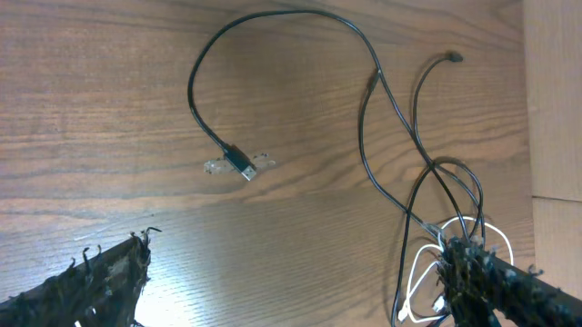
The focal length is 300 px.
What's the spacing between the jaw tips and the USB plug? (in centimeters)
Looks like 24.6 centimeters.
